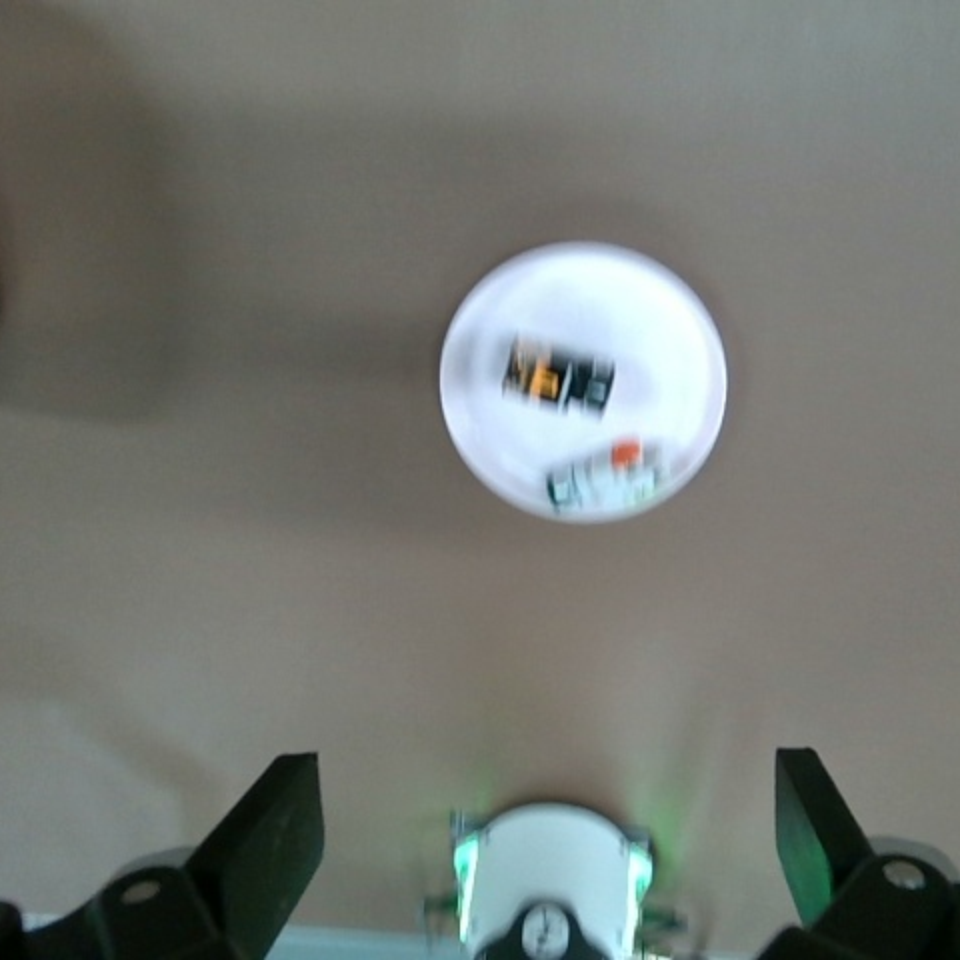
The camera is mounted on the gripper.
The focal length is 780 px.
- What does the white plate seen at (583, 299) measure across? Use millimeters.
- 184 mm.
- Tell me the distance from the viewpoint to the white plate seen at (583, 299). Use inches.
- 19.0 in.
